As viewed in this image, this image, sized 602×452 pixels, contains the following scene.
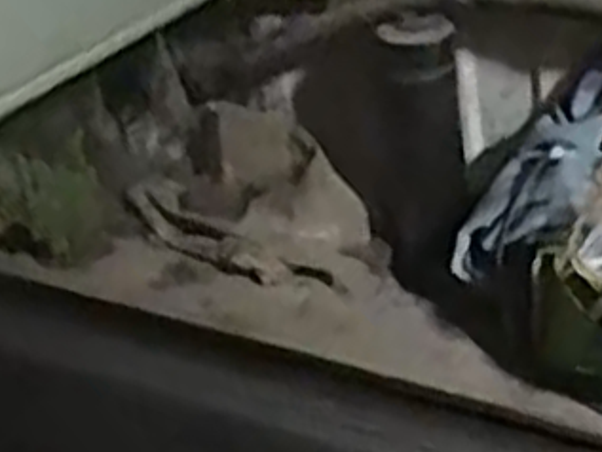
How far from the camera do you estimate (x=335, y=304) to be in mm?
1447

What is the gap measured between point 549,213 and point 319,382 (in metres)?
0.308

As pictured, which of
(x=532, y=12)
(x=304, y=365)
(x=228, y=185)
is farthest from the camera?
(x=228, y=185)

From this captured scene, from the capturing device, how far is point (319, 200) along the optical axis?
1407 mm

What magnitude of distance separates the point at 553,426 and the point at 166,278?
74.9 centimetres

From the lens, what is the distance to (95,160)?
1.970 metres

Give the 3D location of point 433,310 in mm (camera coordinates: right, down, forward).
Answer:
(126, 80, 1211)

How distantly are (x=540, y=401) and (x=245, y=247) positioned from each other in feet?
1.643

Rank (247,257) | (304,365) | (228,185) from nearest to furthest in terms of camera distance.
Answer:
(304,365) < (247,257) < (228,185)

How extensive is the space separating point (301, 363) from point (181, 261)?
0.471m

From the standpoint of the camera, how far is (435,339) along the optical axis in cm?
117.9

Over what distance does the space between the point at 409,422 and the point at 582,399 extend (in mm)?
237

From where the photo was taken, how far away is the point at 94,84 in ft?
5.202

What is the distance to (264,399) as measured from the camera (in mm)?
1242

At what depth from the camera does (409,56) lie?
1178 mm

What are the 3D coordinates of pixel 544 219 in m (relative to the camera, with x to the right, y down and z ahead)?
(0.196, -0.006, 1.023)

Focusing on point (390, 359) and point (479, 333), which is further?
point (390, 359)

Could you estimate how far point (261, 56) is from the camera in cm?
148.8

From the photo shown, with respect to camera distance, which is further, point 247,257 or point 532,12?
point 247,257

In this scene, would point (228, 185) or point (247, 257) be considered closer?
point (247, 257)

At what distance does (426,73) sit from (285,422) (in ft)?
1.190

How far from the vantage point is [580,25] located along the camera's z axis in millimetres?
1064

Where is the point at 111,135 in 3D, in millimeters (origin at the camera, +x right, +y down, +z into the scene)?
(-275, -131, 1914)
